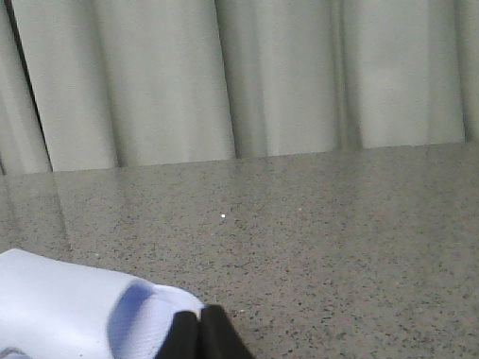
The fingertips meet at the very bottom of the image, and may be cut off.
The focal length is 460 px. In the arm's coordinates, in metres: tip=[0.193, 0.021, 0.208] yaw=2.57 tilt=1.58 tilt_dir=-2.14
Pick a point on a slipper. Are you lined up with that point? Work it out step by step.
Slipper: pixel (42, 340)
Where the gripper would land if lowered vertically: below the image
Gap right in the image ≈ -0.080 m
Gap up in the image ≈ 0.085 m
Image right, in the arm's axes = (cos(yaw), sin(yaw)) = (cos(2.57), sin(2.57)) = (-0.841, 0.541)
Image up, in the arm's axes = (-sin(yaw), cos(yaw)) = (-0.541, -0.841)
Move = gap right × image right + gap up × image up = -0.080 × (-0.841, 0.541) + 0.085 × (-0.541, -0.841) = (0.021, -0.115) m
New position = tip + move = (0.193, 0.021) + (0.021, -0.115) = (0.214, -0.094) m
Distance to move = √(0.021² + (-0.115)²) = 0.117 m
Lined up (within 0.02 m)? 0.117 ≥ 0.02, so no
